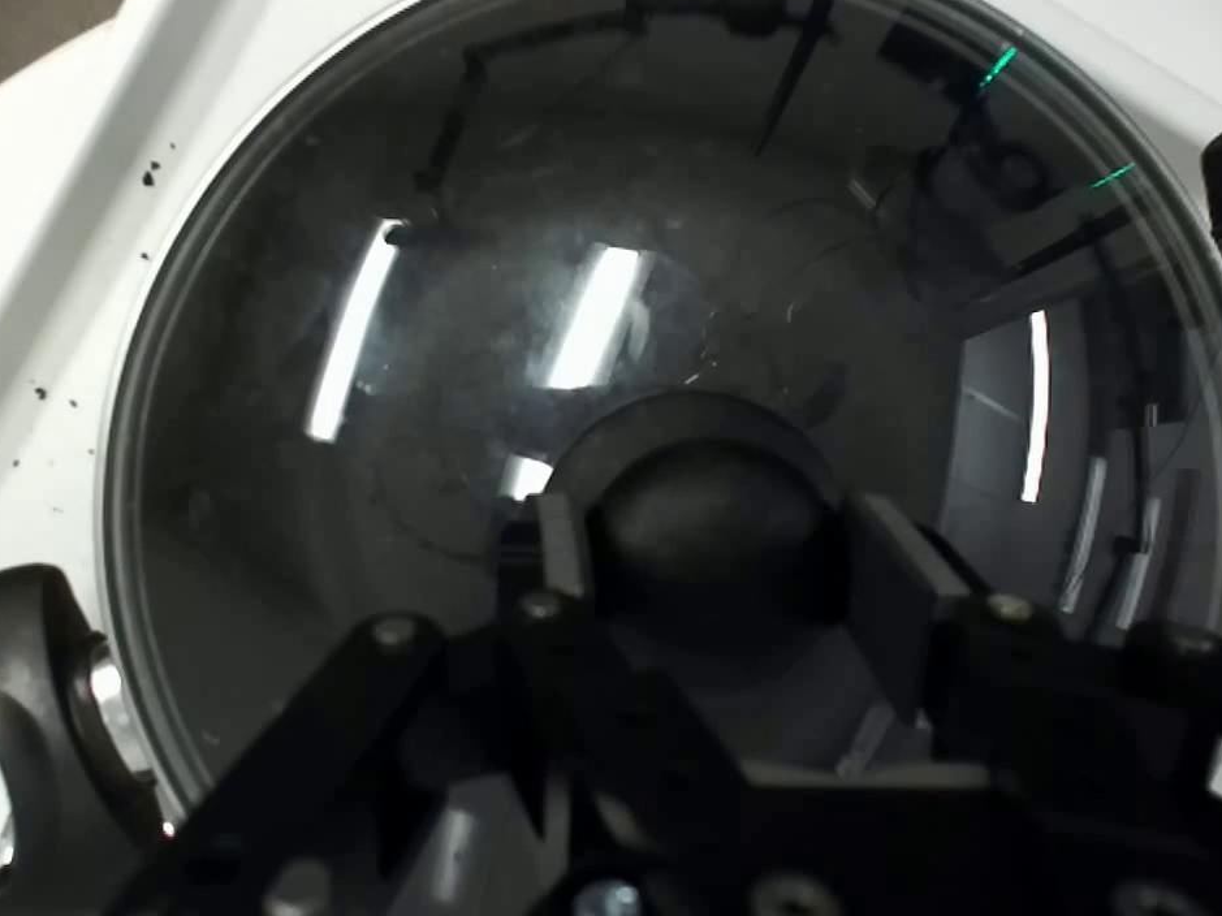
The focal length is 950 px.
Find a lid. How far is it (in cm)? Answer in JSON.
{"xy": [621, 195], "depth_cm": 24.5}
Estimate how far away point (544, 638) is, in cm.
12.0
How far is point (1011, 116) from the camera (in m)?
0.22
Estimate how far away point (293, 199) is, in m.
0.23
